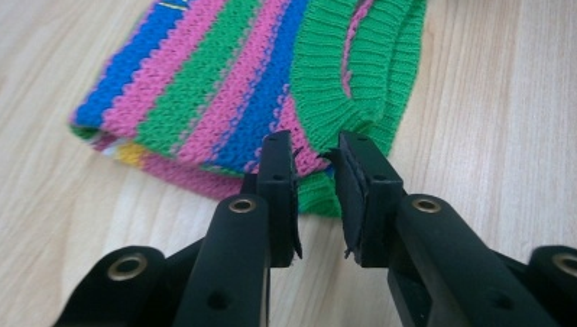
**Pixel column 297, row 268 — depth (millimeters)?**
approx. 119 mm

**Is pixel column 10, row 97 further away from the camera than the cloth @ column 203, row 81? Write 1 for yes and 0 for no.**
1

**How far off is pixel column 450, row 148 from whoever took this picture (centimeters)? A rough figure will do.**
approx. 13 cm

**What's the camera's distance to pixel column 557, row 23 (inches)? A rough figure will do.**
approx. 6 in

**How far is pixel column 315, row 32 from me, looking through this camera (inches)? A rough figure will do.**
approx. 6 in

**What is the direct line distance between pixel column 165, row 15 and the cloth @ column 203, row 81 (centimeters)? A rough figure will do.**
approx. 4 cm

